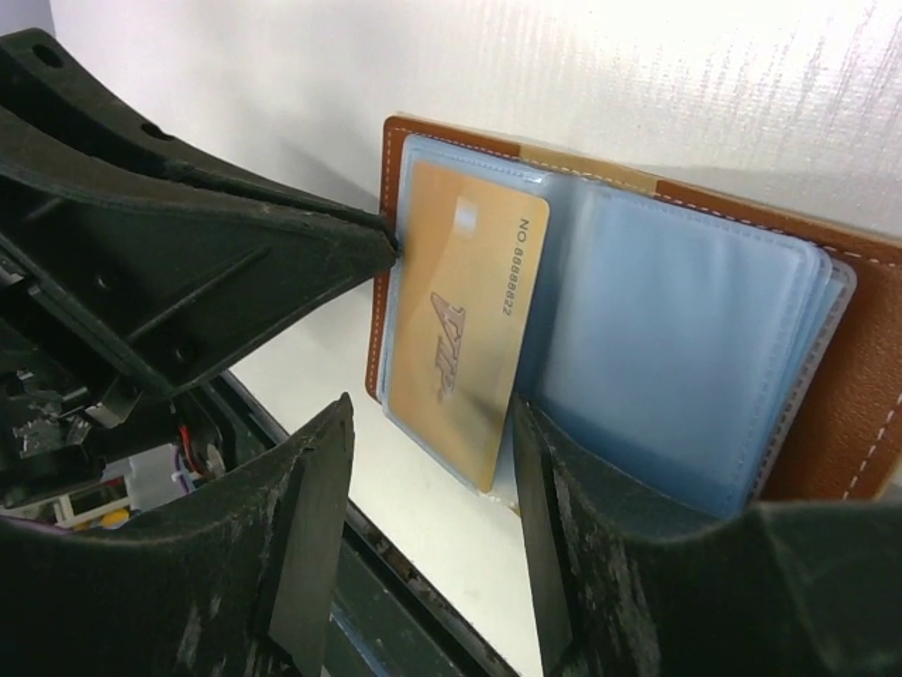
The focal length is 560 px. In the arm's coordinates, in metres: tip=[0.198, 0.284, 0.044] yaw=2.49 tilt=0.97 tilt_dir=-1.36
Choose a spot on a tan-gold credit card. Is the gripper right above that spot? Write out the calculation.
Tan-gold credit card: at (474, 233)
Spot straight below the gripper: (468, 401)
Offset right in the picture ≈ 0.000 m
Offset up in the picture ≈ 0.046 m
Picture right, in the arm's axes = (cos(yaw), sin(yaw)) = (cos(2.49), sin(2.49)) = (-0.795, 0.606)
Picture up, in the arm's axes = (-sin(yaw), cos(yaw)) = (-0.606, -0.795)
Move = offset right × picture right + offset up × picture up = 0.000 × (-0.795, 0.606) + 0.046 × (-0.606, -0.795) = (-0.028, -0.037) m
Target = tip + move = (0.198, 0.284) + (-0.028, -0.037) = (0.170, 0.247) m
Distance to move = √((-0.028)² + (-0.037)²) = 0.046 m
Lined up (within 0.02 m)? 0.046 ≥ 0.02, so no
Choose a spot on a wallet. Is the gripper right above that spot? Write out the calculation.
Wallet: at (709, 337)
Spot straight below the gripper: (468, 401)
Offset right in the picture ≈ 0.064 m
Offset up in the picture ≈ 0.033 m
Picture right, in the arm's axes = (cos(yaw), sin(yaw)) = (cos(2.49), sin(2.49)) = (-0.795, 0.606)
Picture up, in the arm's axes = (-sin(yaw), cos(yaw)) = (-0.606, -0.795)
Move = offset right × picture right + offset up × picture up = 0.064 × (-0.795, 0.606) + 0.033 × (-0.606, -0.795) = (-0.071, 0.013) m
Target = tip + move = (0.198, 0.284) + (-0.071, 0.013) = (0.127, 0.297) m
Distance to move = √((-0.071)² + 0.013²) = 0.072 m
Lined up (within 0.02 m)? 0.072 ≥ 0.02, so no
